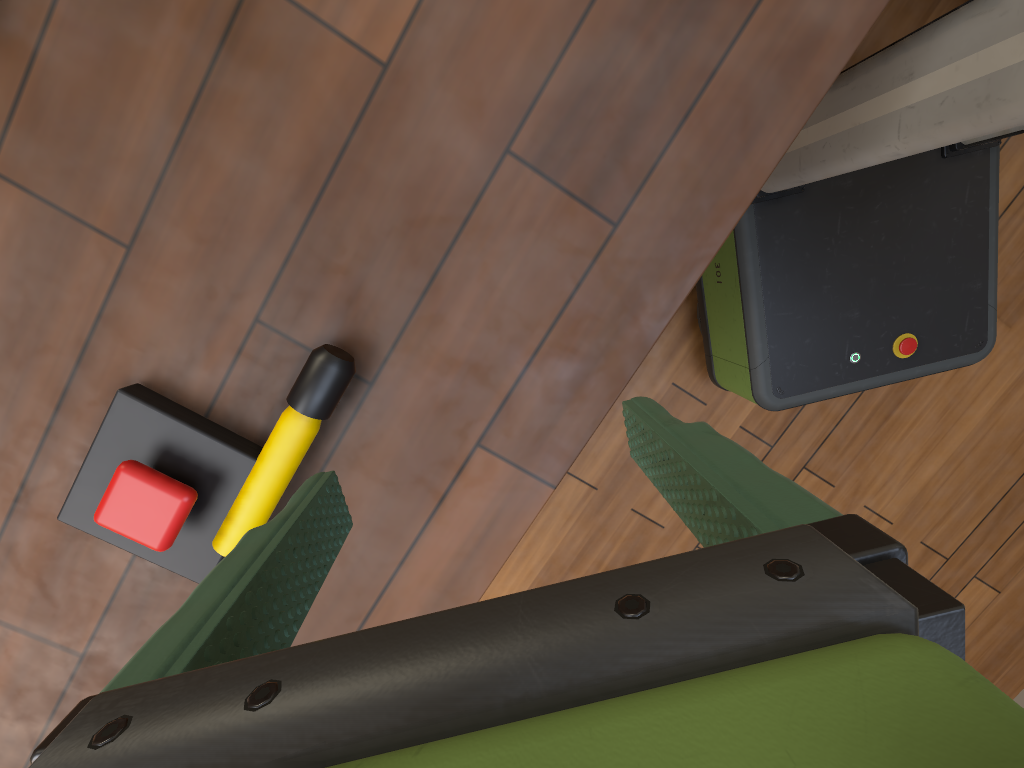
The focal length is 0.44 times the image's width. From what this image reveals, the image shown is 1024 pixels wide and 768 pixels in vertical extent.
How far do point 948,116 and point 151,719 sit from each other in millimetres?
702

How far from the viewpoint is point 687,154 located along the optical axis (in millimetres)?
288

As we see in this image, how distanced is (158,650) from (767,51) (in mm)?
377

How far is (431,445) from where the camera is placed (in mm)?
321

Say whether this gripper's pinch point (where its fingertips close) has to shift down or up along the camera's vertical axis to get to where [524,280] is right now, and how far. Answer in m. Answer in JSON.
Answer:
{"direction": "up", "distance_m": 0.096}

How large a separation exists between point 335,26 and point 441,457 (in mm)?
259

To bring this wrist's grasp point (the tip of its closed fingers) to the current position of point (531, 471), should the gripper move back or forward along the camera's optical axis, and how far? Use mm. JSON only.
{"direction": "forward", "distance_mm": 147}

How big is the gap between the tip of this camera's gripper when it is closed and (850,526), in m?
0.122

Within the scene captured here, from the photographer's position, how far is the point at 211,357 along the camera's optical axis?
0.299 m

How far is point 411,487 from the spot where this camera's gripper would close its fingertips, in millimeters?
161

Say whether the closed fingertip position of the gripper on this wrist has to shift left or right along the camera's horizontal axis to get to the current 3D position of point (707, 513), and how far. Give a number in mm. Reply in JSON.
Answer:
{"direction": "right", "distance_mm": 57}

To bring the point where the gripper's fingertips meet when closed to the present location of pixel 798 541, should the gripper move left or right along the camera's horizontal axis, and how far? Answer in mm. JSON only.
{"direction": "right", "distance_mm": 51}

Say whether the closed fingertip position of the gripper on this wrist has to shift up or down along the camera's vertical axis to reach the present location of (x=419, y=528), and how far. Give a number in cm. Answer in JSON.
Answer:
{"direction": "down", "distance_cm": 7.1}

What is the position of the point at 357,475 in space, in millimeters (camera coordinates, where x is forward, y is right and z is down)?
(323, -105, 62)

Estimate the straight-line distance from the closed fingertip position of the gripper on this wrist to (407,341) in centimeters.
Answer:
14.6

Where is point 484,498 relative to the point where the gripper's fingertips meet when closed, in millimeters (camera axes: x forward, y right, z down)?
(149, -9, 49)

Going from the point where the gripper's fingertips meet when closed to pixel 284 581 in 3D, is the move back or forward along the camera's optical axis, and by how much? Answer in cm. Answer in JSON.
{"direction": "back", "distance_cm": 5.4}

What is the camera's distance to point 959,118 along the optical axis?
1.516 ft

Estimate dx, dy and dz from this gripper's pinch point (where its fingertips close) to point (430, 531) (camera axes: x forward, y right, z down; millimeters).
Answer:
(153, -47, 73)

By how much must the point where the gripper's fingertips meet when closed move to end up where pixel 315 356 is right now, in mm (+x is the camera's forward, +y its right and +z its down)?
(96, -105, -47)
